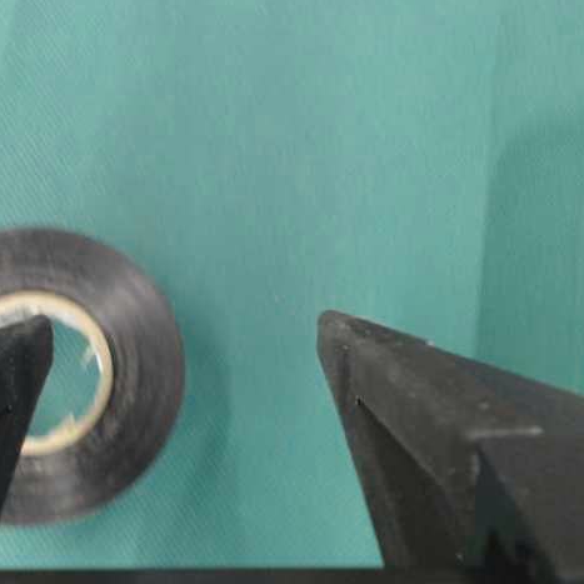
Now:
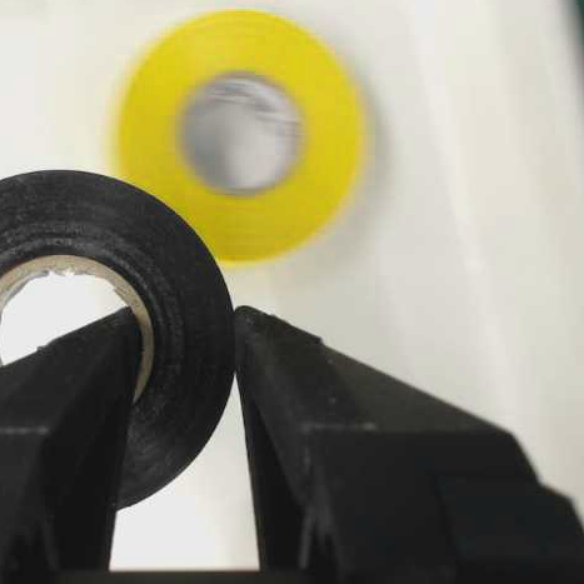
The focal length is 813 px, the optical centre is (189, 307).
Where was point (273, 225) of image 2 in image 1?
out of view
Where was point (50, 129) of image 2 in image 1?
out of view
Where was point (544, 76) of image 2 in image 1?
out of view
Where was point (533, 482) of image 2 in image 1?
on the gripper
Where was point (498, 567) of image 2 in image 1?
out of view
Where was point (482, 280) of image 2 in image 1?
out of view
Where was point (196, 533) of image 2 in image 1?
out of view
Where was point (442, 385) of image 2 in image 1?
out of view
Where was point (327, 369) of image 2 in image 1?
on the gripper
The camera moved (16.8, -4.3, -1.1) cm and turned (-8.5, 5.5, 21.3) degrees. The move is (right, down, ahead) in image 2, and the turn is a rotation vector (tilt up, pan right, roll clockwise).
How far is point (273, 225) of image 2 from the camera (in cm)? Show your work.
Same point in image 1: out of view, so can't triangulate
Estimated depth ≈ 22.8 cm
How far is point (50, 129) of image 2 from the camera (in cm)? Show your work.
Same point in image 1: out of view, so can't triangulate
Estimated depth ≈ 24.2 cm
